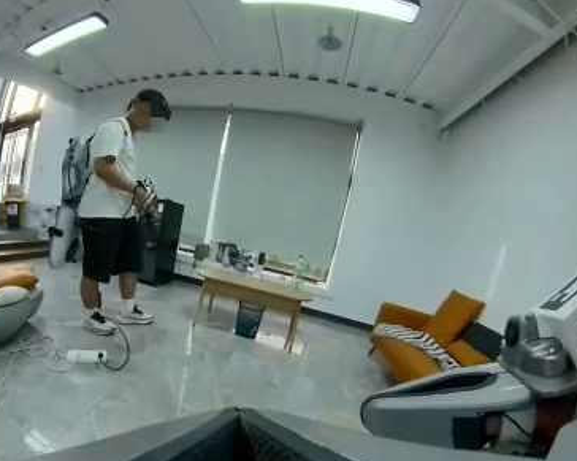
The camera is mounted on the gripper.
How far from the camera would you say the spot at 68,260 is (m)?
2.65 metres
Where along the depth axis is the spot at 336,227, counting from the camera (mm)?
3374 millimetres
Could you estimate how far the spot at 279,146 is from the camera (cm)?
347 centimetres
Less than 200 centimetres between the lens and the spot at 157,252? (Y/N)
N
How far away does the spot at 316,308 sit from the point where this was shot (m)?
3.20 metres
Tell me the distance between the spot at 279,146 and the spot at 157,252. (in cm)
219 centimetres
